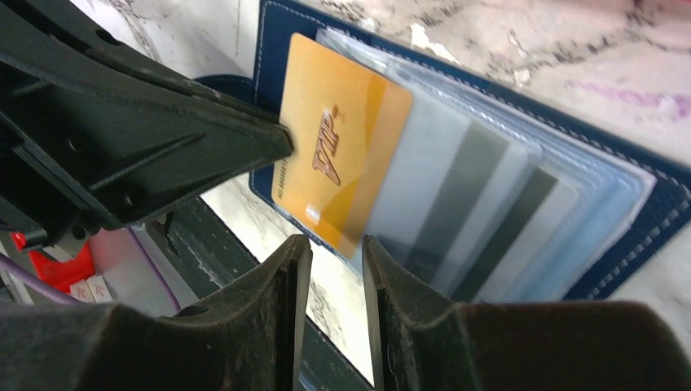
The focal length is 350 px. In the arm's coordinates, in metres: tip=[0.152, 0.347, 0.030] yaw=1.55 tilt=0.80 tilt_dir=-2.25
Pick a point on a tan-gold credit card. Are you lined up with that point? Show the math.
Tan-gold credit card: pixel (344, 106)
Going straight down, the gripper lands at: (350, 232)
Gap right in the picture ≈ 0.001 m
Gap up in the picture ≈ 0.055 m
Picture right, in the arm's axes = (cos(yaw), sin(yaw)) = (cos(1.55), sin(1.55)) = (0.021, 1.000)
Picture up, in the arm's axes = (-sin(yaw), cos(yaw)) = (-1.000, 0.021)
Move = gap right × picture right + gap up × picture up = 0.001 × (0.021, 1.000) + 0.055 × (-1.000, 0.021) = (-0.055, 0.002) m
Target = tip + move = (0.152, 0.347) + (-0.055, 0.002) = (0.097, 0.349) m
Distance to move = √((-0.055)² + 0.002²) = 0.055 m
Lined up (within 0.02 m)? 0.055 ≥ 0.02, so no
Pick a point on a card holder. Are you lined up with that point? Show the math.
Card holder: pixel (286, 16)
Going straight down, the gripper lands at: (350, 232)
Gap right in the picture ≈ -0.035 m
Gap up in the picture ≈ 0.087 m
Picture right, in the arm's axes = (cos(yaw), sin(yaw)) = (cos(1.55), sin(1.55)) = (0.021, 1.000)
Picture up, in the arm's axes = (-sin(yaw), cos(yaw)) = (-1.000, 0.021)
Move = gap right × picture right + gap up × picture up = -0.035 × (0.021, 1.000) + 0.087 × (-1.000, 0.021) = (-0.088, -0.033) m
Target = tip + move = (0.152, 0.347) + (-0.088, -0.033) = (0.064, 0.314) m
Distance to move = √((-0.088)² + (-0.033)²) = 0.094 m
Lined up (within 0.02 m)? 0.094 ≥ 0.02, so no
